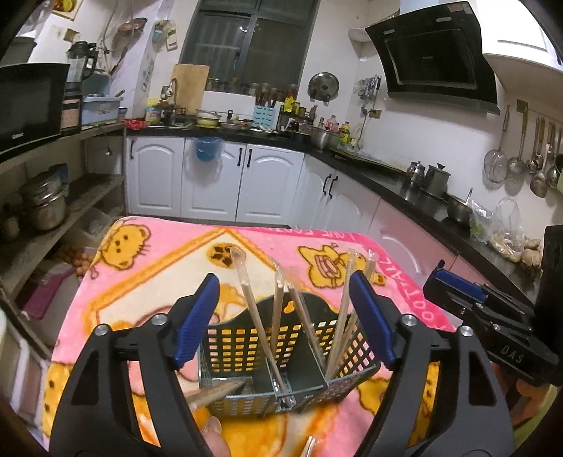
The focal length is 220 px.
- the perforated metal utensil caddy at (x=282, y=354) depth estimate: 230 millimeters
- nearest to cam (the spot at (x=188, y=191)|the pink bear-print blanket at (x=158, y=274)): The pink bear-print blanket at (x=158, y=274)
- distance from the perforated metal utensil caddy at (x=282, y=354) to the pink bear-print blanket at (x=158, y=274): 285 millimeters
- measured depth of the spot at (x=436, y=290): 126 millimeters
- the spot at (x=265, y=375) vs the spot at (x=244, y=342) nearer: The spot at (x=265, y=375)
